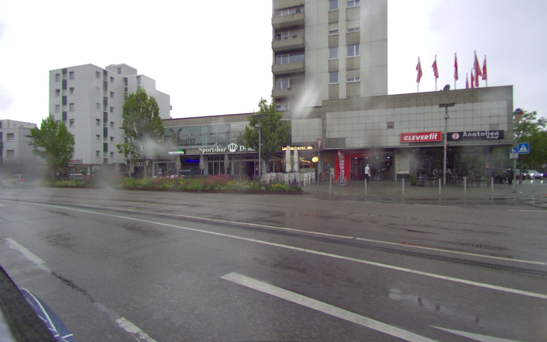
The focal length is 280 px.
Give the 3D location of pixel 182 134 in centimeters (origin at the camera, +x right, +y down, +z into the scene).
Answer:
(-1103, -441, 3604)

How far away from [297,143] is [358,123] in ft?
22.6

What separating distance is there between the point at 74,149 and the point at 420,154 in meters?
45.3

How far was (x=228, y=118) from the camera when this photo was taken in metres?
34.1

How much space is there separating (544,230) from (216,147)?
102 feet

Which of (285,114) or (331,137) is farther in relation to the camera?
(285,114)

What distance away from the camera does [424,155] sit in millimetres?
30060

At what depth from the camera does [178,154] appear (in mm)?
35024

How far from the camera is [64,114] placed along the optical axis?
51.3 m

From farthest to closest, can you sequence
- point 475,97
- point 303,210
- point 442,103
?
1. point 475,97
2. point 442,103
3. point 303,210

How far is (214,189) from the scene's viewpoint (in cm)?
1925

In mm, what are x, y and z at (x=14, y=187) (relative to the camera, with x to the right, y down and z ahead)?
(-26499, 1768, 29511)

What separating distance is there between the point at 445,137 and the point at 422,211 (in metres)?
17.5

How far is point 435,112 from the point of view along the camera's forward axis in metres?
24.4

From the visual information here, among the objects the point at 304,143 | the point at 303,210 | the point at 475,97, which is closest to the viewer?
the point at 303,210

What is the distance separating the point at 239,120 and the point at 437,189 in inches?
863

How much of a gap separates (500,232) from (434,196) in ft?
29.9

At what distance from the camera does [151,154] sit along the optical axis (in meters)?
32.2

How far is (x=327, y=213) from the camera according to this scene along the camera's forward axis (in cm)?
989

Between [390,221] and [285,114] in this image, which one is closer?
[390,221]

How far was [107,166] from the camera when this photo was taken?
52.2 meters

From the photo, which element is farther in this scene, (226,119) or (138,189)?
(226,119)

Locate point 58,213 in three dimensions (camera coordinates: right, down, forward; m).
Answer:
(-7.90, 1.60, 10.66)
